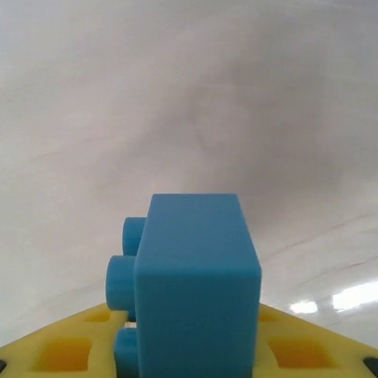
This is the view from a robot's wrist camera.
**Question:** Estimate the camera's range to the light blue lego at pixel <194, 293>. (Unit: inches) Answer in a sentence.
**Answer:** Along the camera's viewing axis, the light blue lego at pixel <194, 293> is 2.3 inches out.

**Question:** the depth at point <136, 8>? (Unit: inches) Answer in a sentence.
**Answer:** The distance from the camera to point <136, 8> comes out to 4.8 inches.

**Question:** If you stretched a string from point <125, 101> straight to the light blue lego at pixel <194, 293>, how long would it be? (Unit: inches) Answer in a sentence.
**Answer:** The 3D distance between point <125, 101> and the light blue lego at pixel <194, 293> comes to 3.5 inches.

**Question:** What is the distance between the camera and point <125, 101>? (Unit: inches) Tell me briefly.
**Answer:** The camera sees point <125, 101> at a depth of 5.1 inches.

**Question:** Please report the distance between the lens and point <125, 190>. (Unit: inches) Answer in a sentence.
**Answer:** The estimated depth of point <125, 190> from the camera is 5.5 inches.

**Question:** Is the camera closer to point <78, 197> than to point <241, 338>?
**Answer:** No

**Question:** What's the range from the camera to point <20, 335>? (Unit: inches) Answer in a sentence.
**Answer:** The estimated depth of point <20, 335> from the camera is 6.6 inches.

